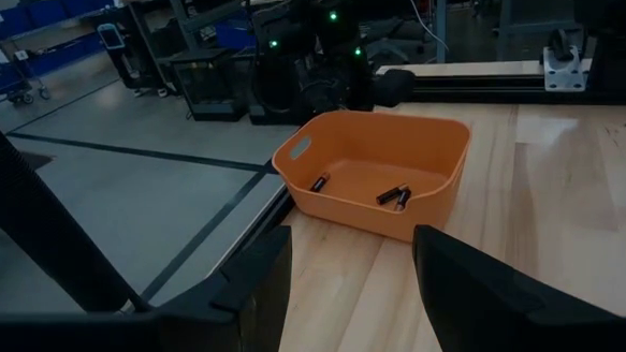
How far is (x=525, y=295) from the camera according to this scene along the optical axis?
0.204 feet

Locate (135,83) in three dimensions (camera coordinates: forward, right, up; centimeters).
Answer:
(395.1, -200.5, 105.1)

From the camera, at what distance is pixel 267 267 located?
0.248ft

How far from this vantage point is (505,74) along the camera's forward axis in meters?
0.60

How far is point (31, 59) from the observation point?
434.6cm

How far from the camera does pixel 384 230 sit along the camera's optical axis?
14.35 inches

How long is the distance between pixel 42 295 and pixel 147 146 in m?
1.43

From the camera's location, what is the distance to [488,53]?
2.79m

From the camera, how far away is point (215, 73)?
2794 mm

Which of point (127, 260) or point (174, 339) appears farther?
point (127, 260)

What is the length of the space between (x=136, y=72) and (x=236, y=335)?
4.50m

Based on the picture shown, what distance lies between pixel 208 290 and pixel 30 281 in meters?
2.27

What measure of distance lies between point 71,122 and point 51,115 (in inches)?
22.43

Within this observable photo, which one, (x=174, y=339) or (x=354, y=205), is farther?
(x=354, y=205)

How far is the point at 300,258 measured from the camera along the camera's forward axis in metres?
0.38

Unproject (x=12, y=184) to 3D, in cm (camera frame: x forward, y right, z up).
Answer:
(93.5, -80.8, -2.2)

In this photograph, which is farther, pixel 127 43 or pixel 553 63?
pixel 127 43
